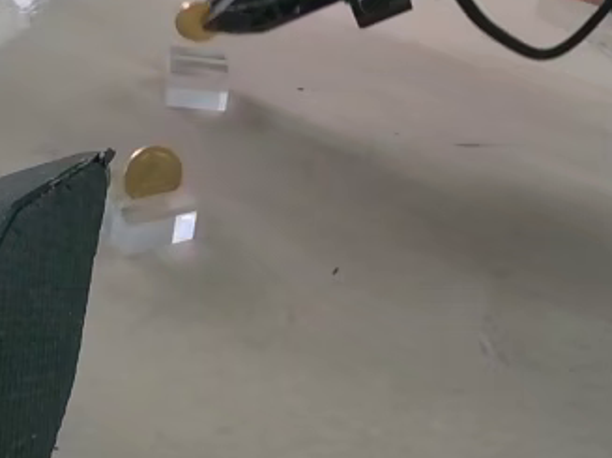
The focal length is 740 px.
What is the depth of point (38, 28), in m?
0.40
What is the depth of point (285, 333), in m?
0.26
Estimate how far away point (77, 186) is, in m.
0.09
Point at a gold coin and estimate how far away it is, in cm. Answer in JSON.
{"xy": [156, 169], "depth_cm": 27.9}
